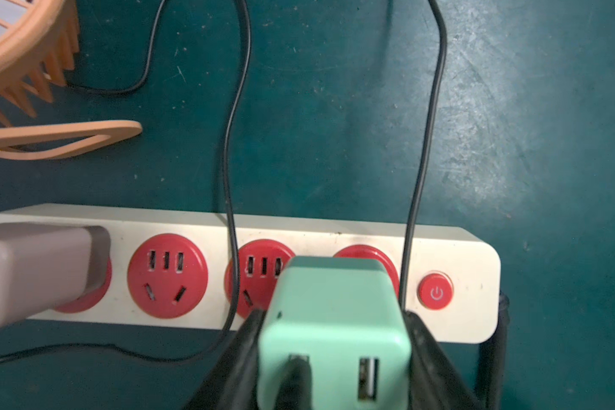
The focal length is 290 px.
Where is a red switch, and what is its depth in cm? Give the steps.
Position in the image: (435, 292)
Edge pixels: (422, 304), (449, 278)
Apparent size = sqrt((449 - 422)**2 + (304 - 278)**2) = 37 px
Real size ~ 1.7 cm
Depth = focal length * real size / apparent size = 290 * 1.7 / 37 = 13.3 cm
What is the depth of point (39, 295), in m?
0.100
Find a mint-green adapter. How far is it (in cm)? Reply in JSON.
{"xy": [333, 359], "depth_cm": 7.3}
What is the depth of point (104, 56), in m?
0.158
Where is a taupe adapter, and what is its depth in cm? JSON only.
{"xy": [5, 275], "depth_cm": 8.9}
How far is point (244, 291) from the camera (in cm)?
13.0
